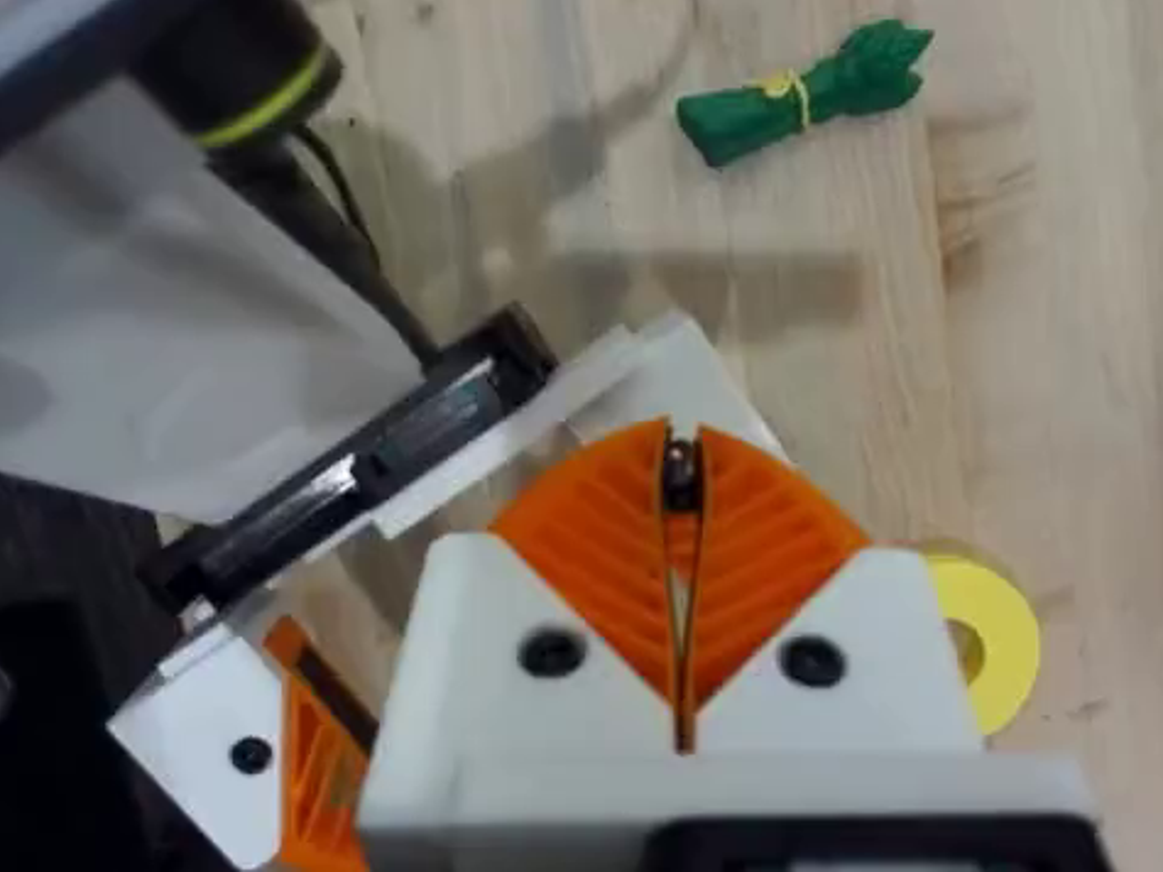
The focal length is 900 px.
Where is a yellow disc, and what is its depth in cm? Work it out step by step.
Pixel: (983, 603)
Endpoints: (971, 561), (1019, 708)
Apparent span = sqrt((1019 - 971)^2 + (708 - 561)^2) = 155 px
Actual span ≈ 7.3 cm
Depth = focal length * actual span / apparent span = 900 * 7.3 / 155 = 42.4 cm
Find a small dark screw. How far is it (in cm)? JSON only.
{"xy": [809, 655], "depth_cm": 13.4}
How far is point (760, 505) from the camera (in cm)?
16.9
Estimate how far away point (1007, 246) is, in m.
0.392
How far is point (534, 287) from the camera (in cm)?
38.4
